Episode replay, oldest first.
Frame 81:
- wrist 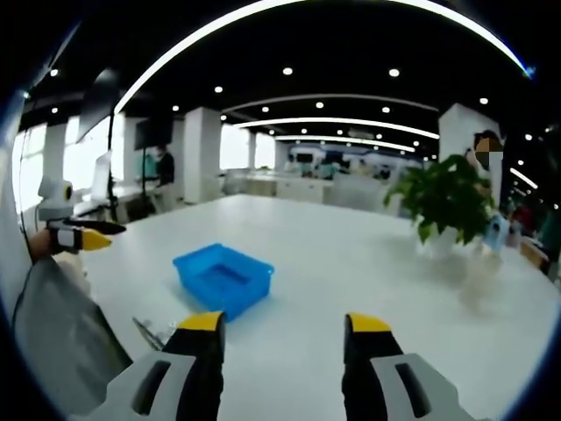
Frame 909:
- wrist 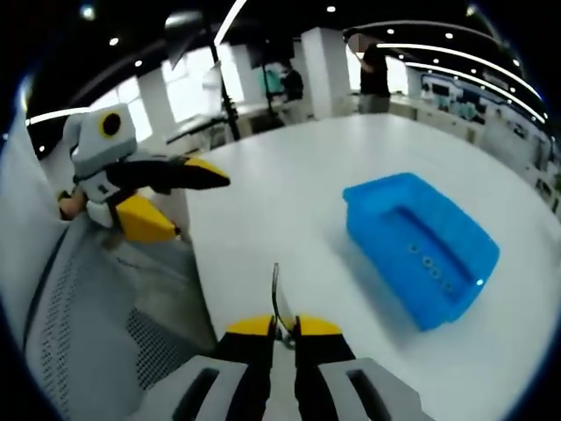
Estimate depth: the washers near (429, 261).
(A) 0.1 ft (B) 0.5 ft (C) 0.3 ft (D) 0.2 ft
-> B
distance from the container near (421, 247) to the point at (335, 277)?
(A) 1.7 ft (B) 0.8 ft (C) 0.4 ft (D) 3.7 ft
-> C
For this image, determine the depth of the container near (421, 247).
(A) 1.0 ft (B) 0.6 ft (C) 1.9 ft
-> B
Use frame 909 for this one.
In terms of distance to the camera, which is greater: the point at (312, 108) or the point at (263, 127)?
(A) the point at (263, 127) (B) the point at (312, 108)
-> B
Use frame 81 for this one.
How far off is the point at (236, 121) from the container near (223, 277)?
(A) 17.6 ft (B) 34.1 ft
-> A
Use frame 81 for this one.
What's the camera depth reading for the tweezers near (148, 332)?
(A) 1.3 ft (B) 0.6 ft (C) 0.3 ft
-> B
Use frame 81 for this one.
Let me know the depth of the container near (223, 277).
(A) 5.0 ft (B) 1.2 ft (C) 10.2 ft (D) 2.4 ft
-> B
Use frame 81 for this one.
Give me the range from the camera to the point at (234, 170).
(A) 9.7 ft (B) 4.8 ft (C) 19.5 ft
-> A
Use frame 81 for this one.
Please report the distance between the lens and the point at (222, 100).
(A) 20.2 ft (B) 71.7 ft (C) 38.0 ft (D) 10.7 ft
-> D
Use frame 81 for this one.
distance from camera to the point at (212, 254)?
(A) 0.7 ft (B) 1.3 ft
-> B
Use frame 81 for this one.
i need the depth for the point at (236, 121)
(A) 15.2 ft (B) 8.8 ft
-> A
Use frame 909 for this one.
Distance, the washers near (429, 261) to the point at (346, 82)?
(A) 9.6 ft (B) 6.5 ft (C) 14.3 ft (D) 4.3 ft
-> C
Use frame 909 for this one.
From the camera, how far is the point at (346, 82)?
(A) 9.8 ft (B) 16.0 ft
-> A
